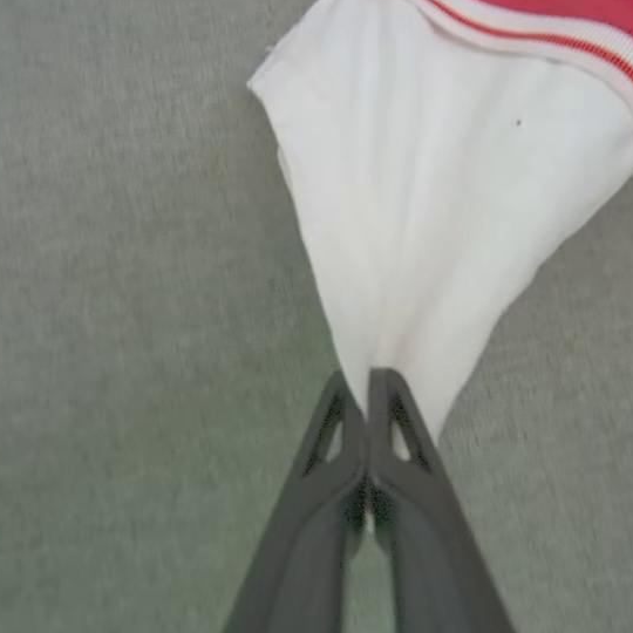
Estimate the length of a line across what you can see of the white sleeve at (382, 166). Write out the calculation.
Physical span ≈ 9.3 cm
Edge pixels: (257, 72), (530, 278)
Span in the image = √((530 − 257)² + (278 − 72)²) = 342 px
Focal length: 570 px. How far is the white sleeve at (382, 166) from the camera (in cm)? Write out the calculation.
Depth = focal length × physical span / span in the image = 570 × 9.3 / 342 = 15.5 cm
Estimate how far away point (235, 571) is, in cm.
14.6
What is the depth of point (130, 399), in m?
0.158
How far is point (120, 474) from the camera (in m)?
0.152
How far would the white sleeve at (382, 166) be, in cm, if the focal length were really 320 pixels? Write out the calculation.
Depth = focal length × physical span / span in the image = 320 × 9.3 / 342 = 8.7 cm
